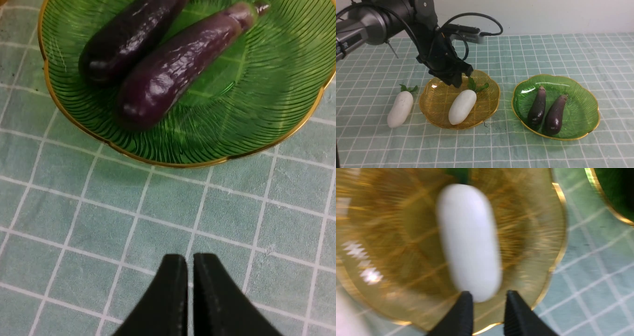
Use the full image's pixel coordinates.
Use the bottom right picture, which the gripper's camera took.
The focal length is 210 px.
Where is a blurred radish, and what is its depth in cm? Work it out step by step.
Pixel: (470, 240)
Opposite edges: (458, 184), (482, 301)
Span in the image = √((482 - 458)² + (301 - 184)²) = 119 px
Real span ≈ 12.5 cm
Depth = focal length × real span / span in the image = 210 × 12.5 / 119 = 22.1 cm
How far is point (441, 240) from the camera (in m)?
0.251
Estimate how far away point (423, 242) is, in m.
0.249
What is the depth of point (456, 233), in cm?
20.7
